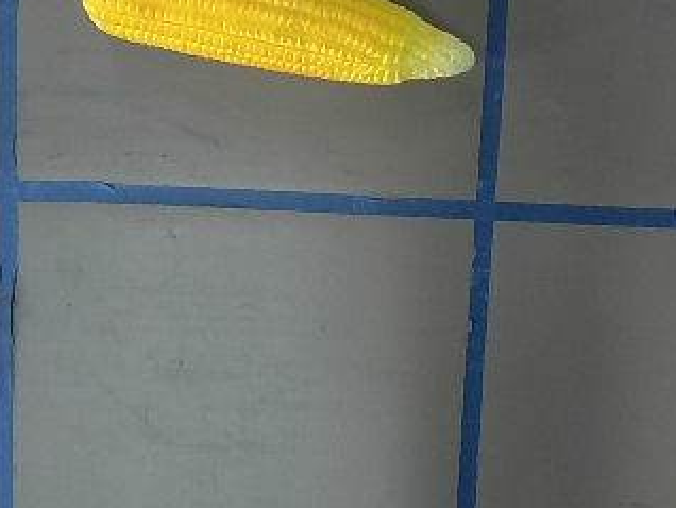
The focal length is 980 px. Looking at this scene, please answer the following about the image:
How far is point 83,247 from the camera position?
504mm

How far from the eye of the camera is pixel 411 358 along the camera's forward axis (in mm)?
511

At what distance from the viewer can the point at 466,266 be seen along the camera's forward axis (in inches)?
19.81

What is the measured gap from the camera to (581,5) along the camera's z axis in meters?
0.48

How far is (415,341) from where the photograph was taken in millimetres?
509

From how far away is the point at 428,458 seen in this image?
20.42 inches

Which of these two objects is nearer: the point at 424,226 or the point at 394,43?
the point at 394,43

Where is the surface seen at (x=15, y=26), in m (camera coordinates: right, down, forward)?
(-0.159, -0.113, 0.487)

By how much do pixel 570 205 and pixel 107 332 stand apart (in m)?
0.25

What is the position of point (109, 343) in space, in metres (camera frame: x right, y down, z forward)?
(-0.117, 0.045, 0.511)

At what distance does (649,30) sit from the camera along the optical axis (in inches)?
19.02

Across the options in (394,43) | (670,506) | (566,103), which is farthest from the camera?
(670,506)

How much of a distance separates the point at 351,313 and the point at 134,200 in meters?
0.12

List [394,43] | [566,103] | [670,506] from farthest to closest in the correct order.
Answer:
[670,506], [566,103], [394,43]

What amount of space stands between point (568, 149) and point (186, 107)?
194 mm

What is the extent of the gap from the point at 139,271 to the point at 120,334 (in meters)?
0.04

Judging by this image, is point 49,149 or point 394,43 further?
point 49,149

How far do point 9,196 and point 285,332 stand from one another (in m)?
0.15

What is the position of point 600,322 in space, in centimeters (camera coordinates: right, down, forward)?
(13.6, 3.5, 50.6)

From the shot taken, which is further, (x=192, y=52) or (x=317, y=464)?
(x=317, y=464)

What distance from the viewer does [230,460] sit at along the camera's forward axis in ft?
1.71

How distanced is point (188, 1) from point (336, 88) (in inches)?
3.55

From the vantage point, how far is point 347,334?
509mm
